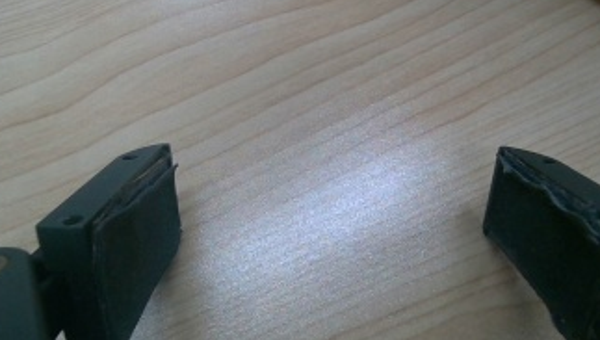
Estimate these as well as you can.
Input: quick q: the spot at pixel (593, 327) under 10 cm from the cam? (Y/N)
Output: Y
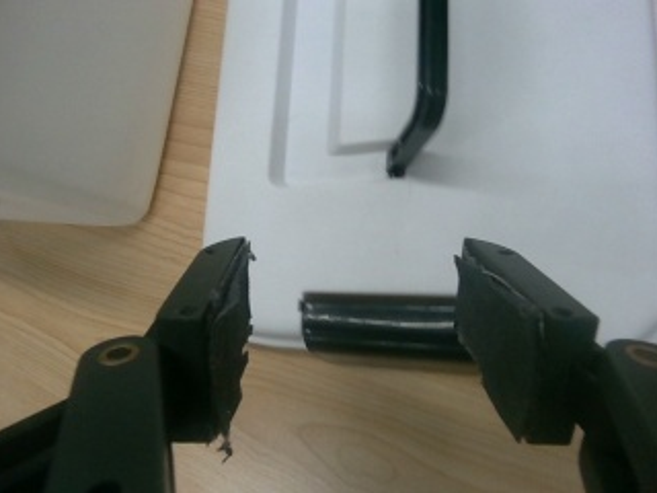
Input: quick q: the spot at pixel (549, 33) under 9.8 cm from the cam? (Y/N)
Output: N
